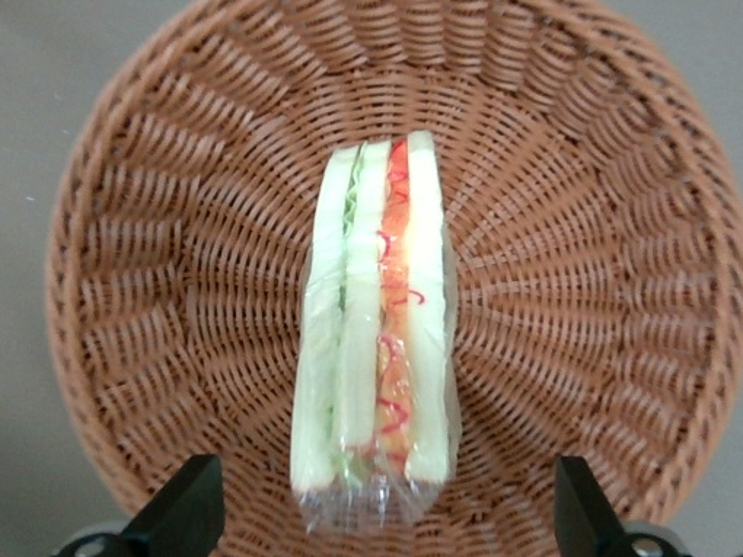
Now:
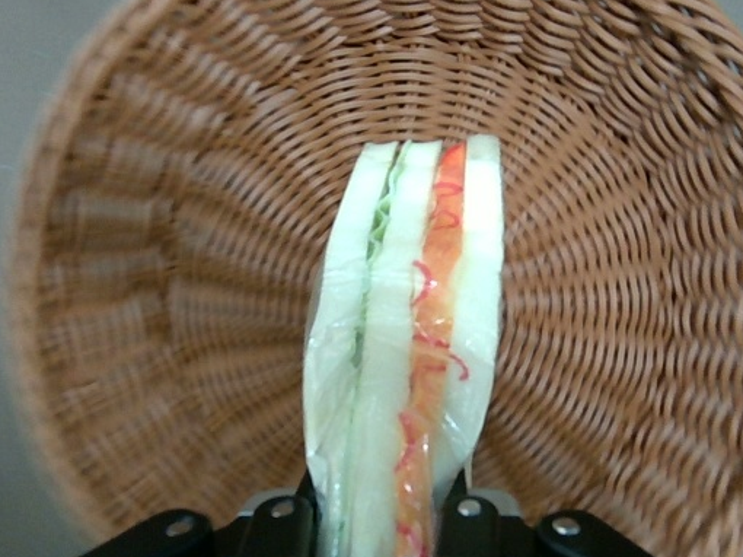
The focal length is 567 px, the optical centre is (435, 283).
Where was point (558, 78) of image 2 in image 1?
[514, 93]
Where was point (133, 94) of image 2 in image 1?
[147, 130]
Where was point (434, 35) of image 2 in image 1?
[404, 62]
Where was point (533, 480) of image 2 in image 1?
[516, 442]
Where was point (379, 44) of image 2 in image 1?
[357, 72]
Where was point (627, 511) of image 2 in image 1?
[597, 462]
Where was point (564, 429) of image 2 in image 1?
[539, 397]
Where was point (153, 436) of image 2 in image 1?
[176, 430]
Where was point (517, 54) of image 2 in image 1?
[477, 74]
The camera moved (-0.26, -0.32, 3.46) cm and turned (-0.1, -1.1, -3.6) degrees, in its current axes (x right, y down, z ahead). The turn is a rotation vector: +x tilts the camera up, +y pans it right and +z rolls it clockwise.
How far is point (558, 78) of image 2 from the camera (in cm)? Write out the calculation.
Same point in image 1: (514, 93)
Lens distortion: small
Corrected for the turn = (514, 93) rotated by (0.1, 1.1, 3.6) degrees = (537, 97)
Shift in x = 537 - 558 = -21 px
Pixels from centre = 537 - 435 = 102 px
Depth = (focal length * move right - pixels from centre * move ahead) / shift = (567 * (-0.26) - 102 * 3.46) / (-21) = (-147.42 - 352.92) / (-21) = -500.34 / (-21) = 23.8 cm
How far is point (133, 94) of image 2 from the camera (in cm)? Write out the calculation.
Same point in image 1: (147, 130)
Lens distortion: small
Corrected for the turn = (147, 130) rotated by (0.1, 1.1, 3.6) degrees = (170, 113)
Shift in x = 170 - 133 = 37 px
Pixels from centre = 170 - 435 = -265 px
Depth = (focal length * move right - pixels from centre * move ahead) / shift = (567 * (-0.26) - (-265) * 3.46) / 37 = (-147.42 - (-916.9)) / 37 = 769.48 / 37 = 20.8 cm
